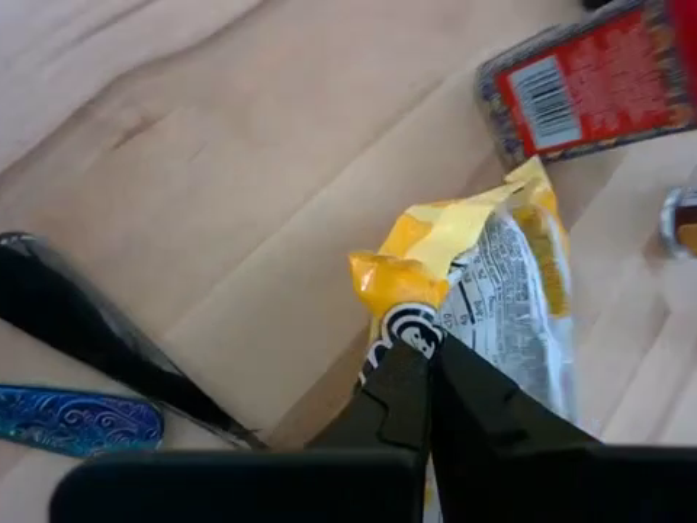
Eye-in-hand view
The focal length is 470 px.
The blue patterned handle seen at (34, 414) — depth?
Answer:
4.6 inches
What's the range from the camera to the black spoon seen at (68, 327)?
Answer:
4.7 inches
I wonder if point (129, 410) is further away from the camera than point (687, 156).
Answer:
no
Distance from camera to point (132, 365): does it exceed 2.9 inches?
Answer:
yes
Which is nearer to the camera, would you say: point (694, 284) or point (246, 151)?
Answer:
point (246, 151)
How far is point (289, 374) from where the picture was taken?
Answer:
5.8 inches
